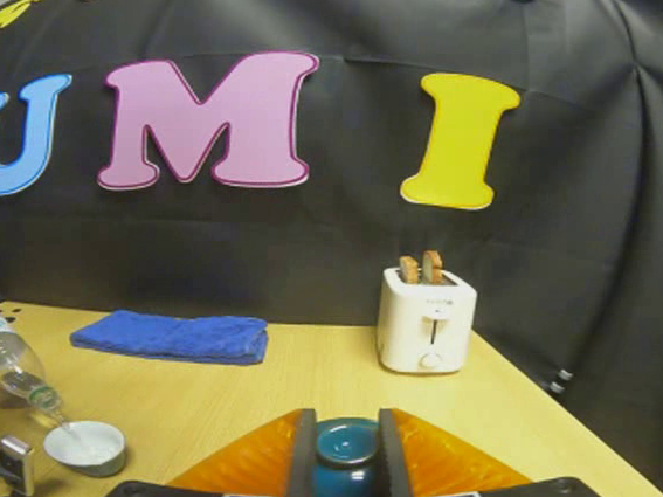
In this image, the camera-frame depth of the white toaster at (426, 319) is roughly 44 cm.
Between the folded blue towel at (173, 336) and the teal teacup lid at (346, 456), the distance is 50 cm.
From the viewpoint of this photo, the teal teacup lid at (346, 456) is 10 cm away.
